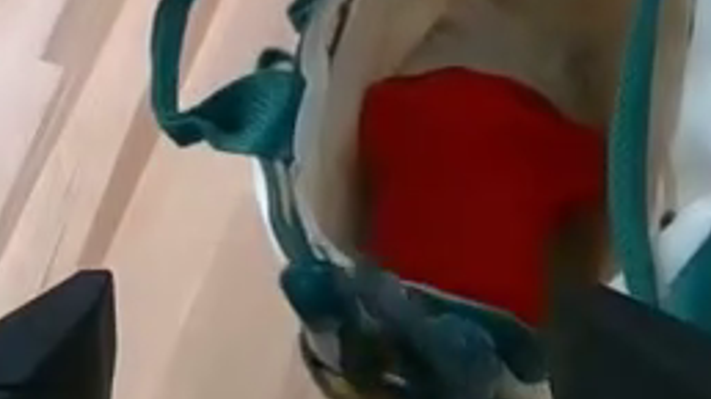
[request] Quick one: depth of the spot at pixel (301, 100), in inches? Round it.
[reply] Its depth is about 9 inches.
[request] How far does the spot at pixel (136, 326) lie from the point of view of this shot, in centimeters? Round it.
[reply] Approximately 37 centimeters.
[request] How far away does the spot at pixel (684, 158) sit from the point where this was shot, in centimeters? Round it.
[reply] The spot at pixel (684, 158) sits about 26 centimeters away.
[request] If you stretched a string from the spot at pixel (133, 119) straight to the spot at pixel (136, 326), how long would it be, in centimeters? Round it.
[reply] Straight line: 10 centimeters.
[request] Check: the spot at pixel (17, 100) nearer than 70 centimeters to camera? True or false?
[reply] true
